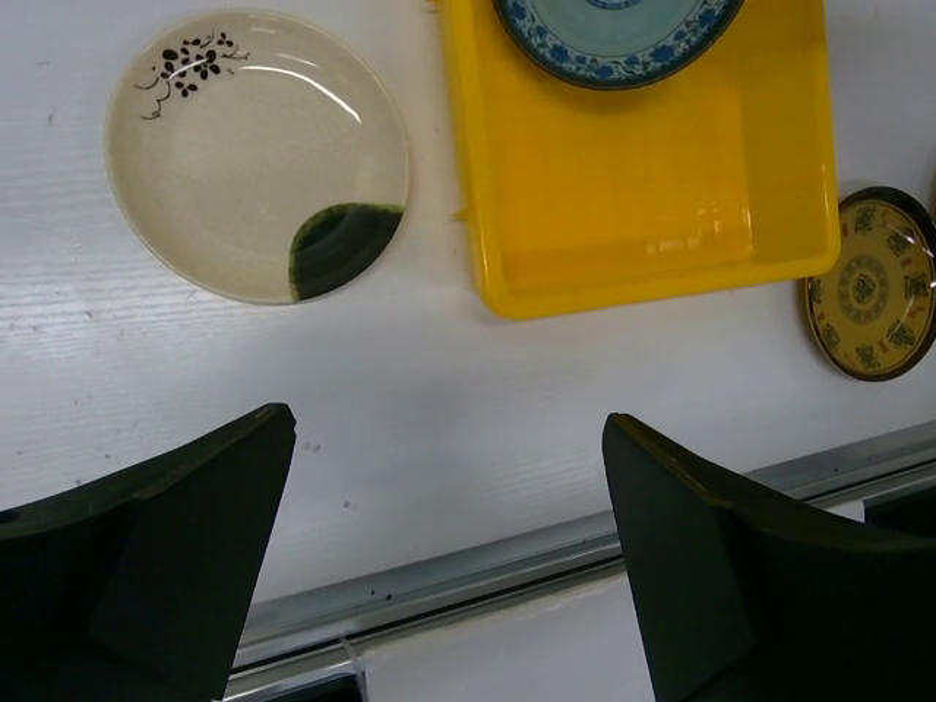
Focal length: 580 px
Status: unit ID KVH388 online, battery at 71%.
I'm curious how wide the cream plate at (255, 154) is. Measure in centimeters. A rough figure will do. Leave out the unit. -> 16
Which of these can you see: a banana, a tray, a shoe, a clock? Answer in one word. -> Tray.
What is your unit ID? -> My unit ID is KVH388.
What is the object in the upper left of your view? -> It is a round cream plate with a dark floral design and a dark green patch on its rim.
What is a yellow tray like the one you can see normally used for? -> It is normally used for holding or carrying things.
